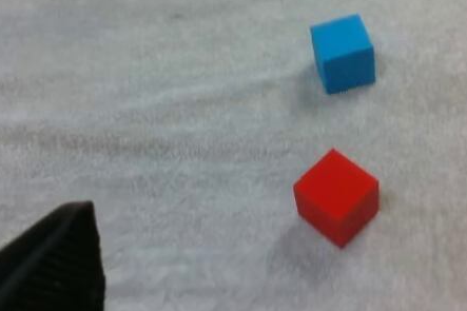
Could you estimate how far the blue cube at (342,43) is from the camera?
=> 48.2 cm
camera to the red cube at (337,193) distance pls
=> 40.7 cm
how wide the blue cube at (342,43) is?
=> 4.5 cm
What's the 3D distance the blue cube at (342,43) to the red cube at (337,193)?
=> 12.7 cm
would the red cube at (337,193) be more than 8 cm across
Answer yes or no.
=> no
